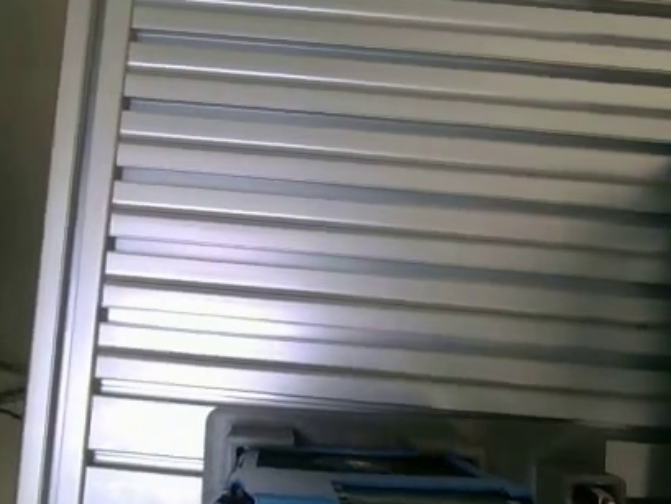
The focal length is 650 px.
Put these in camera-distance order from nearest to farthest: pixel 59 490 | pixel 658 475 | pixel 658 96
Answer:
pixel 59 490 → pixel 658 475 → pixel 658 96

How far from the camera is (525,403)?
357mm

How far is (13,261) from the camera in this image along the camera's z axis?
1.151 m

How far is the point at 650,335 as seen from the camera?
0.367m

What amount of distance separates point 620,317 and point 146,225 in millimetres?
267

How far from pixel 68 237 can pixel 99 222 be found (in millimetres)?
20

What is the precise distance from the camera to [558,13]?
1.276 feet

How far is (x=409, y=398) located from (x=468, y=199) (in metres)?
0.114

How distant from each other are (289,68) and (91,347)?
193mm

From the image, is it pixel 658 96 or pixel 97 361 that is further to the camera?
pixel 658 96

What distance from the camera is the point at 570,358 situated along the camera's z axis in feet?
1.188

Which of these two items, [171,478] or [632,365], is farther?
[632,365]

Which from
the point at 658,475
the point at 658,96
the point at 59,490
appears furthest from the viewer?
the point at 658,96

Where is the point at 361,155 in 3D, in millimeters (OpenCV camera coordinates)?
(14, -53, 370)

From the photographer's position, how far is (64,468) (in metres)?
0.334

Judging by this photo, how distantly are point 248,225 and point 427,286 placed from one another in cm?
10.4

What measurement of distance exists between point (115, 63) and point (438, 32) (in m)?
0.184

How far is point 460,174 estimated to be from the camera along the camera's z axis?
0.372 m

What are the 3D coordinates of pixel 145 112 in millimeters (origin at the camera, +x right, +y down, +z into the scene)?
(-109, -79, 368)

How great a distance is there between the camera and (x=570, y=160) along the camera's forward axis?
377 millimetres

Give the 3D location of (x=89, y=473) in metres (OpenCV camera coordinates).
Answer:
(-0.136, 0.122, 0.335)

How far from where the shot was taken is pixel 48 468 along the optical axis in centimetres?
33.7
